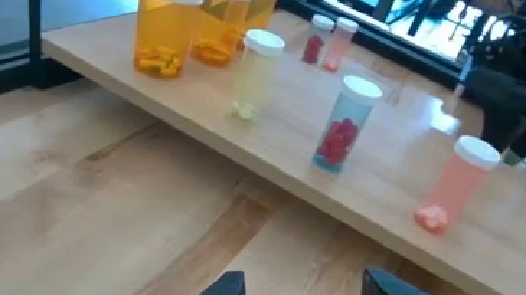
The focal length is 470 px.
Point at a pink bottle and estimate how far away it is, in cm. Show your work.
Position in the image: (476, 157)
Opposite edges: (426, 228), (485, 141)
Apparent size = √((485 − 426)² + (228 − 141)²) = 105 px
Real size ≈ 6.4 cm
Depth = focal length × real size ÷ apparent size = 470 × 6.4 ÷ 105 = 28.6 cm
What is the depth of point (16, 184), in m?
0.289
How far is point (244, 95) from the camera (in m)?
0.329
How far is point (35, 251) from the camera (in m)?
0.256
